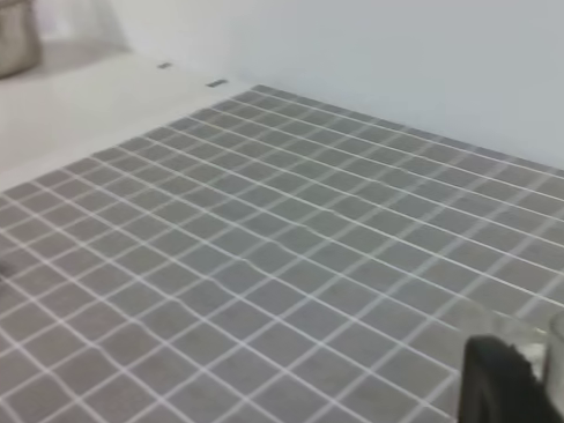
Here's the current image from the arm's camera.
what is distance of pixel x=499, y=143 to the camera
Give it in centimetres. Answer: Around 78.7 centimetres.
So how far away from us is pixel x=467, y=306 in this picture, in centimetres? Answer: 55.3 centimetres or so.
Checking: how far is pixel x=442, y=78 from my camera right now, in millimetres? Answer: That's 807 millimetres.
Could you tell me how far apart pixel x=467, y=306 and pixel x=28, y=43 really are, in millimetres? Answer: Best guess: 961 millimetres.
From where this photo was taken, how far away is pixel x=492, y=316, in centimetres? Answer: 54.0 centimetres from the camera.
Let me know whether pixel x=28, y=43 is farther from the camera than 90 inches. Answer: no
